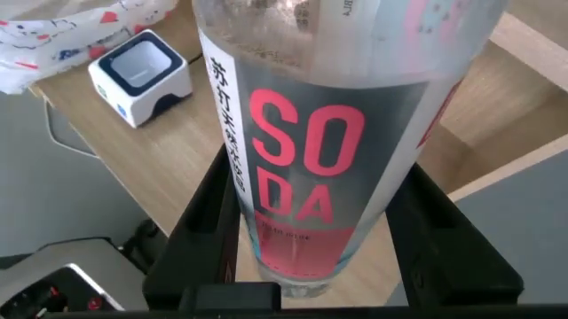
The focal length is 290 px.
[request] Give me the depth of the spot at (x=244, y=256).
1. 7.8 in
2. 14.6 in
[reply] 2
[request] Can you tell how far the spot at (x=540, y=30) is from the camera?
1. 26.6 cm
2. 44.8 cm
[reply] 1
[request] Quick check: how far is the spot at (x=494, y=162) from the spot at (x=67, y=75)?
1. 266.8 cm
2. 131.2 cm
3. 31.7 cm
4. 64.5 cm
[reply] 4
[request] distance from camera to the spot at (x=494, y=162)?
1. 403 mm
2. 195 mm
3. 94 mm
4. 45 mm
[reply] 1
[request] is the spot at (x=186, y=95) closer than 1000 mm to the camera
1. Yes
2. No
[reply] 1
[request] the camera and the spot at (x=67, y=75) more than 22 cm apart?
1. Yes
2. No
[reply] 1
